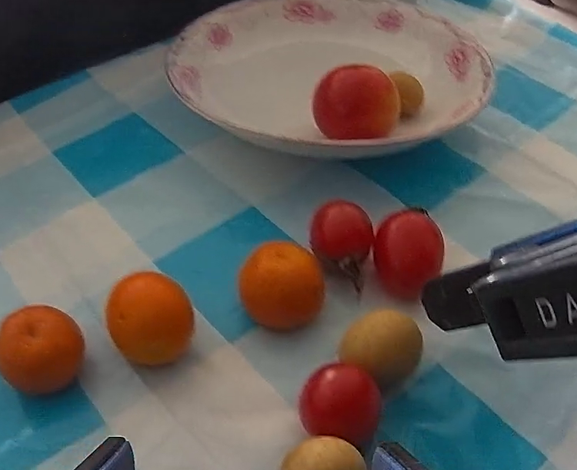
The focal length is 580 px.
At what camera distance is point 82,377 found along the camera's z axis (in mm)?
187

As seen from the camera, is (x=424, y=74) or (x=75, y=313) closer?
(x=75, y=313)

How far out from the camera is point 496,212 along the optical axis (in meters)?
0.252

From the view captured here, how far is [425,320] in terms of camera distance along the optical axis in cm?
20.9

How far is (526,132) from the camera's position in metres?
0.294

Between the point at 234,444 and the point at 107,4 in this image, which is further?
the point at 107,4

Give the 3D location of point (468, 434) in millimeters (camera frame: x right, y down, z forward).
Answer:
(60, 64, 176)

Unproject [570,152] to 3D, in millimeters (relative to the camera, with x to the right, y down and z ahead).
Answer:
(152, -48, 283)

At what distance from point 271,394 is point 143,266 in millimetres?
77

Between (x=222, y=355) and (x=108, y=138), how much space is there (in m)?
0.151

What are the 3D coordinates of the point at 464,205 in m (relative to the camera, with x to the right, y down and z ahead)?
(0.080, -0.015, 0.255)

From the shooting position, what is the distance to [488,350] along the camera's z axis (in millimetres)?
200

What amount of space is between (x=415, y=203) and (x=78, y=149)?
0.170m

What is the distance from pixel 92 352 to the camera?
0.638 feet

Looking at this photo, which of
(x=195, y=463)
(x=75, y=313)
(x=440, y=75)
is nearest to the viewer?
(x=195, y=463)

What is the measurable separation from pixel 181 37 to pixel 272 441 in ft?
0.741

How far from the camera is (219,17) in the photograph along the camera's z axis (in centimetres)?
32.7

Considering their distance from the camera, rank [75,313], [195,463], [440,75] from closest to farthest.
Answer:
[195,463] < [75,313] < [440,75]

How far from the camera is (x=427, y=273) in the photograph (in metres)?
0.206

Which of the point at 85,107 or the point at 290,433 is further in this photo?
the point at 85,107

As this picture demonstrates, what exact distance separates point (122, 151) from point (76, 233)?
0.060 metres

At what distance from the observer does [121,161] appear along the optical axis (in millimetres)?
276

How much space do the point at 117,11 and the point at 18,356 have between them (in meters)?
0.249
